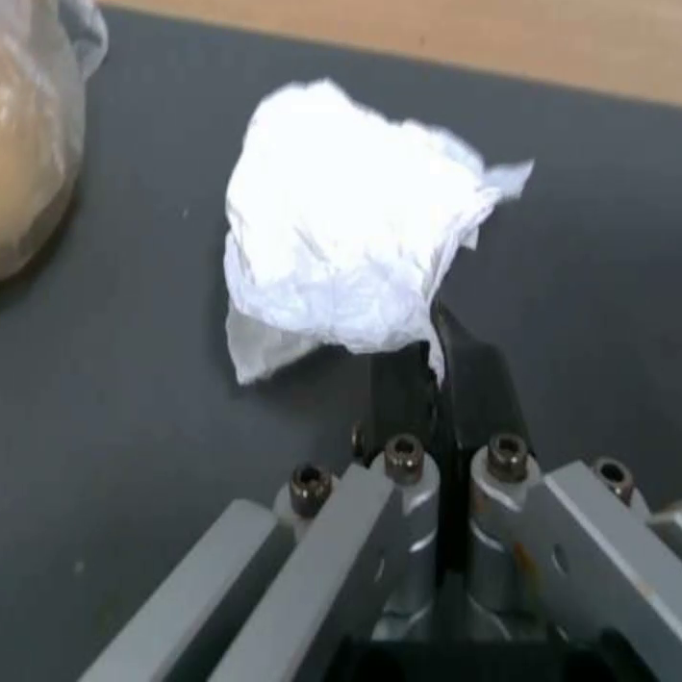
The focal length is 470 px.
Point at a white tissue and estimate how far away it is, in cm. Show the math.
Position in the image: (353, 207)
Endpoints: (226, 208), (435, 292)
Size in the image = sqrt((435 - 226)^2 + (292 - 208)^2) = 225 px
Physical size: about 6.4 cm
Depth = focal length * physical size / size in the image = 470 * 6.4 / 225 = 13.4 cm
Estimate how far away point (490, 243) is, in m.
0.156
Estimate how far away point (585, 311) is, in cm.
14.5
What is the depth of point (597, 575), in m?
0.069
